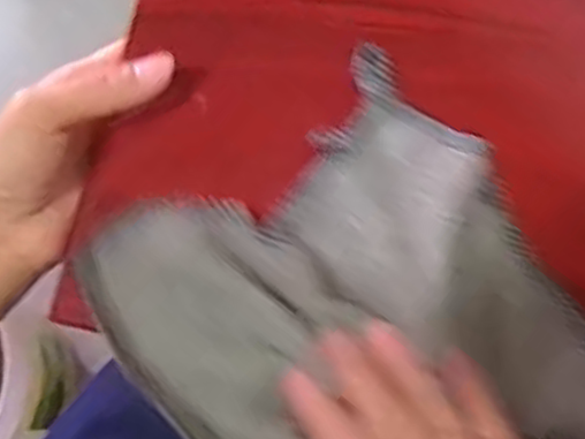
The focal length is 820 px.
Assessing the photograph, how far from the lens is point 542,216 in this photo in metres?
0.35

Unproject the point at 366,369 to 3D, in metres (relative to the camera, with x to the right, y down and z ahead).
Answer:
(0.029, 0.058, 0.319)

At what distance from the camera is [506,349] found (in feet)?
1.04

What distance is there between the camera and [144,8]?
1.200ft

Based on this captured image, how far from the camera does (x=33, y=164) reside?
1.075 ft

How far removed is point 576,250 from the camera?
34.5 centimetres

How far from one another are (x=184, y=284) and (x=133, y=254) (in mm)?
24

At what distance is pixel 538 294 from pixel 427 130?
8.0cm

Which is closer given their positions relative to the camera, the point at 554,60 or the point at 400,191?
the point at 400,191

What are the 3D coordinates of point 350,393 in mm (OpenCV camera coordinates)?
(23, 67, 318)

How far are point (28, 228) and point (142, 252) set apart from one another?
0.05m

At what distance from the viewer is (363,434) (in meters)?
0.31

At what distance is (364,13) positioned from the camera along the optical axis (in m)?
0.36

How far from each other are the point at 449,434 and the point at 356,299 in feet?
0.20

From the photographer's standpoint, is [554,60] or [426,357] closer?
[426,357]

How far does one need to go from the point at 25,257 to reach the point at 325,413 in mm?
139

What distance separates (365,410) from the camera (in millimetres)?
315

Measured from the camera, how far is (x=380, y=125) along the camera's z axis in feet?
1.11

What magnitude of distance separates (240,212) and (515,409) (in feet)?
0.43

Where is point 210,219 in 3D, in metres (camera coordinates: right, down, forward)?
(-0.033, 0.000, 0.333)
